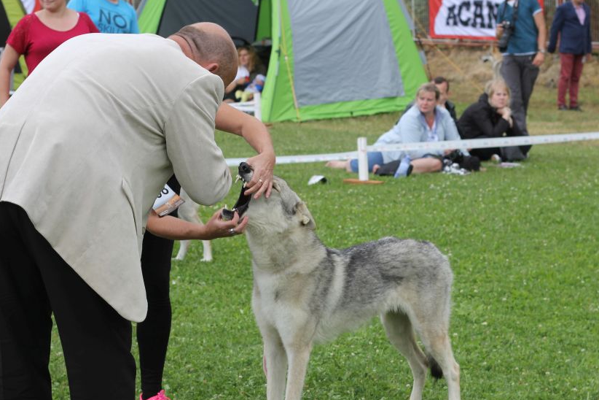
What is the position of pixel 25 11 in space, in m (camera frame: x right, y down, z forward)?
(-7.00, -4.82, 24.38)

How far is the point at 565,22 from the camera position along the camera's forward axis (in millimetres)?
18895

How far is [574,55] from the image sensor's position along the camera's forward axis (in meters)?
19.0

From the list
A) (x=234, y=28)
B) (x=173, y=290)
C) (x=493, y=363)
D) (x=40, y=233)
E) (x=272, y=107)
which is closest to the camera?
(x=40, y=233)

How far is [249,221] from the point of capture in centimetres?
411

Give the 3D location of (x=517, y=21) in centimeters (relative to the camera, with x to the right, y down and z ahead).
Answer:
(317, -259, 1354)

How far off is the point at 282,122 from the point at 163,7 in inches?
168

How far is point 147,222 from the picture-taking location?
3570 mm

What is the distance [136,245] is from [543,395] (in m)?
2.76

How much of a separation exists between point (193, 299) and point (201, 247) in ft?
4.78

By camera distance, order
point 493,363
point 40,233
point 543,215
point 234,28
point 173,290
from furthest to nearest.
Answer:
point 234,28 → point 543,215 → point 173,290 → point 493,363 → point 40,233

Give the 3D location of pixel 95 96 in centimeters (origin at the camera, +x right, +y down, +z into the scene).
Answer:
(-66, -33, 305)

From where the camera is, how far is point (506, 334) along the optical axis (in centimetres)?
600

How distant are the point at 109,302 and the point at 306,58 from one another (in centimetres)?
1454

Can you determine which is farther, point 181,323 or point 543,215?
point 543,215

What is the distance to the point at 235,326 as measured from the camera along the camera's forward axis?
6.20m

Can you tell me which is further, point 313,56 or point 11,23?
point 11,23

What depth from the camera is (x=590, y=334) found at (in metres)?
5.97

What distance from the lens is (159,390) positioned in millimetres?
4639

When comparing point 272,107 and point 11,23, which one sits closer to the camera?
point 272,107

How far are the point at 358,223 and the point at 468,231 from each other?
1030mm

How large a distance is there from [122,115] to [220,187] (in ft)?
1.39

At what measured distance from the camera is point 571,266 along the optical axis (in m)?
7.51
